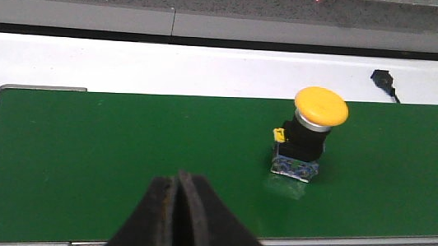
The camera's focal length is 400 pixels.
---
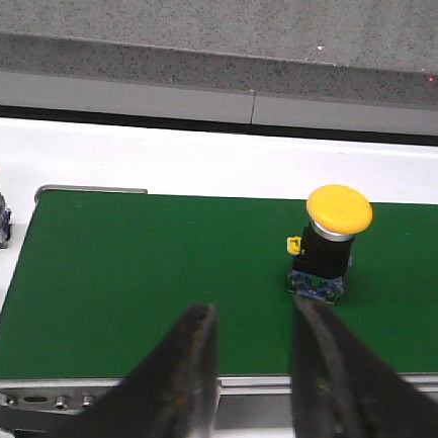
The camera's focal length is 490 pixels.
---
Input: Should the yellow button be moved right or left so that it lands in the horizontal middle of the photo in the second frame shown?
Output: left
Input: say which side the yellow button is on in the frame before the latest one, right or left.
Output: right
